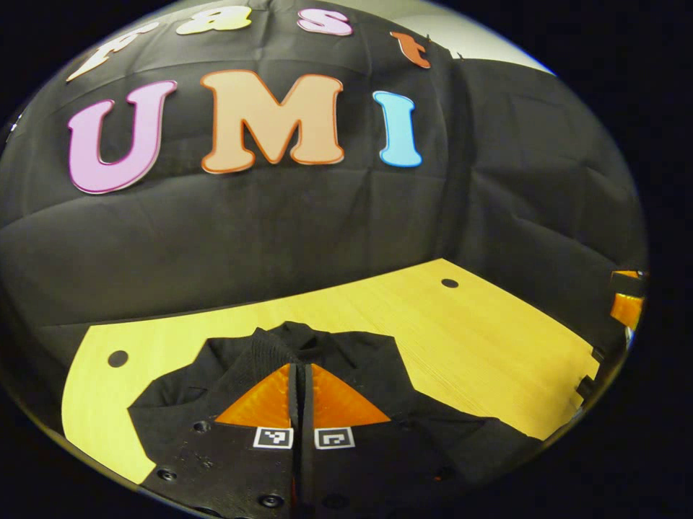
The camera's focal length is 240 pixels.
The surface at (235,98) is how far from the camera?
The surface at (235,98) sits 12.6 in from the camera.

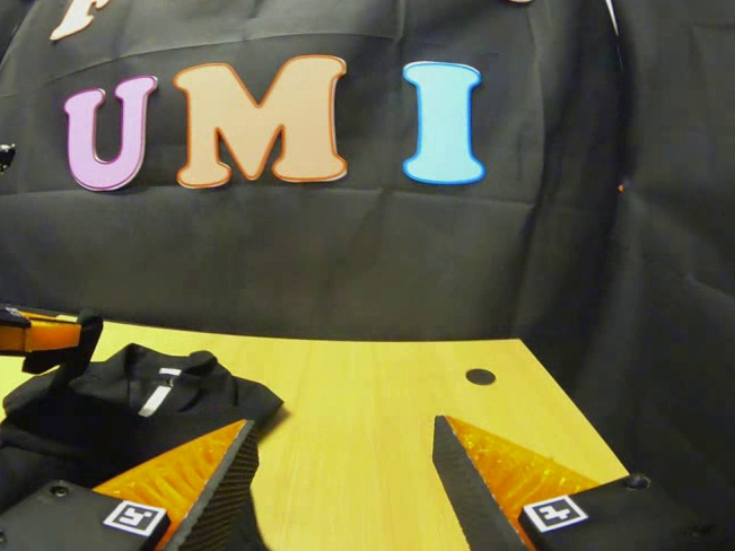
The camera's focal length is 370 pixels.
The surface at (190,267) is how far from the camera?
The surface at (190,267) sits 29.3 in from the camera.

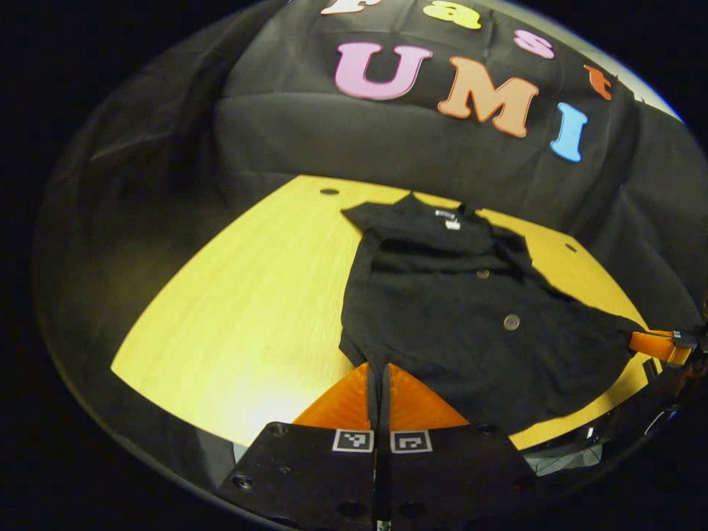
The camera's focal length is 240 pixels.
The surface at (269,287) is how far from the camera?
The surface at (269,287) sits 10.9 in from the camera.

